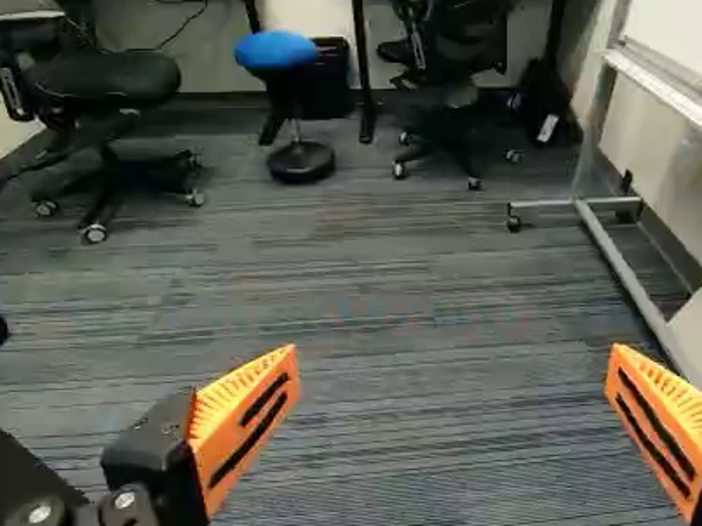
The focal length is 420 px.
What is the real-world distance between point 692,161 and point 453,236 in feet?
2.883

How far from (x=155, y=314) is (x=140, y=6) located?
6.675ft

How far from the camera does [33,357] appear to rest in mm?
1424

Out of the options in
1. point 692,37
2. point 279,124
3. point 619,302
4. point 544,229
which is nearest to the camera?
point 692,37

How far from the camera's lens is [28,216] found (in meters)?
2.093

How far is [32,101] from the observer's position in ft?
5.237

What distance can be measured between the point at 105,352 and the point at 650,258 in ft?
6.047

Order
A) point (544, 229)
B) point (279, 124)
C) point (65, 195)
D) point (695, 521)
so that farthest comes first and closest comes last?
point (279, 124), point (65, 195), point (544, 229), point (695, 521)

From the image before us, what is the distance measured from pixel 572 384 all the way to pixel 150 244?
1.612 meters

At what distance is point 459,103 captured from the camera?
186.2 cm

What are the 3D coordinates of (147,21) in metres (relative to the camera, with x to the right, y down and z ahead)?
(-1.135, -1.389, 2.672)

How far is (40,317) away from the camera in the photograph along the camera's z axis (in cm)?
155.9

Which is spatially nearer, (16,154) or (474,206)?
(474,206)

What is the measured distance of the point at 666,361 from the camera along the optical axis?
1041 millimetres

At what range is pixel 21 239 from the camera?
195.4 cm

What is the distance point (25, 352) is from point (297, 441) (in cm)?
90.8

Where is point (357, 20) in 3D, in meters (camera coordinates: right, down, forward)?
(0.047, -1.323, 2.293)

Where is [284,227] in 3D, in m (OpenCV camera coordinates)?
(-0.257, -0.149, 1.806)

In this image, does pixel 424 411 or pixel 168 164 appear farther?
pixel 168 164

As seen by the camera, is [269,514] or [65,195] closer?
[269,514]

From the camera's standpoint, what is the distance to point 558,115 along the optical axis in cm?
203.7

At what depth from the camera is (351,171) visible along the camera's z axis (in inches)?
83.70

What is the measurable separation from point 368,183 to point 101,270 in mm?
1087
